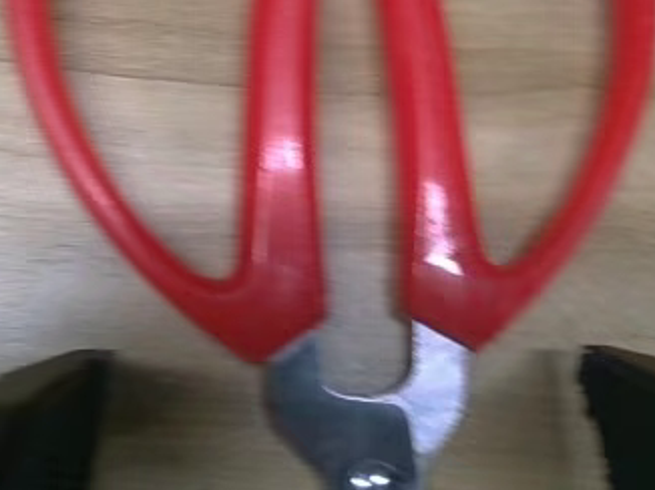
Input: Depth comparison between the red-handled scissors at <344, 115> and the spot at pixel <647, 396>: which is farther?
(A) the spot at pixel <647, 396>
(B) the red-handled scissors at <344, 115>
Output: B
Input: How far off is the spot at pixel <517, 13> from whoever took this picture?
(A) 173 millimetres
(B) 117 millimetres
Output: B
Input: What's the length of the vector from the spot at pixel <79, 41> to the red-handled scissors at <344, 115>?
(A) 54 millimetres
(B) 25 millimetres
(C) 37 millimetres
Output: C
